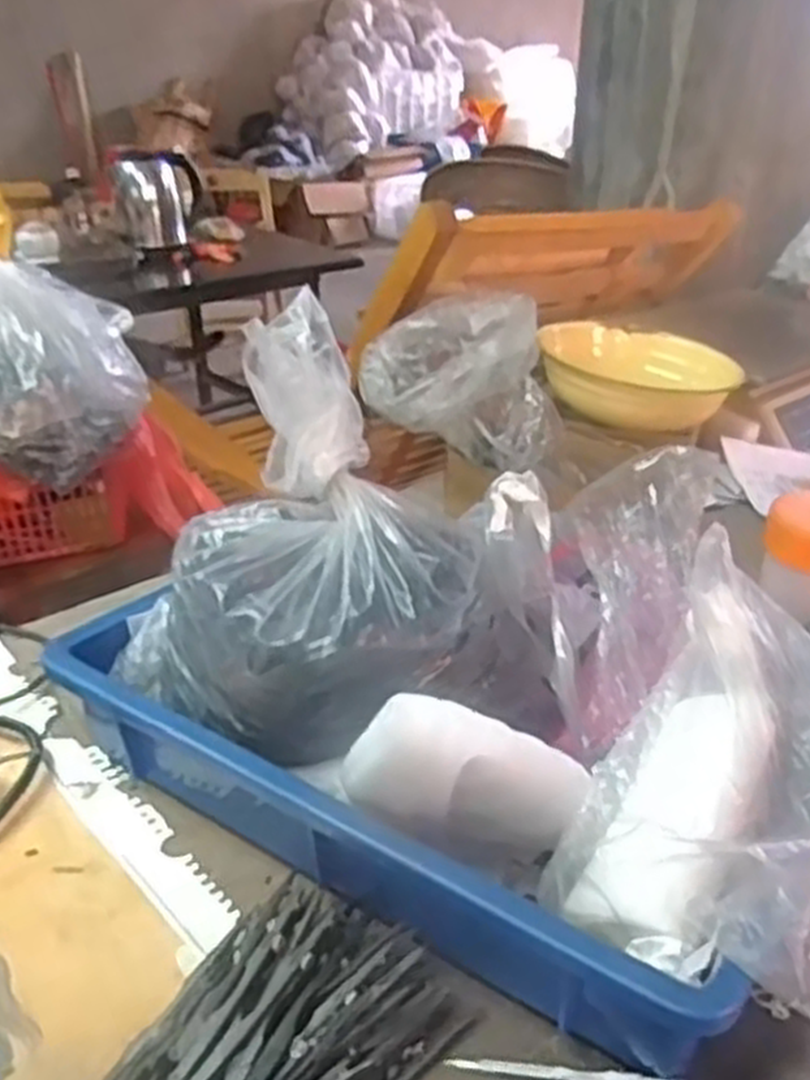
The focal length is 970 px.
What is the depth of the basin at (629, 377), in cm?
95.2
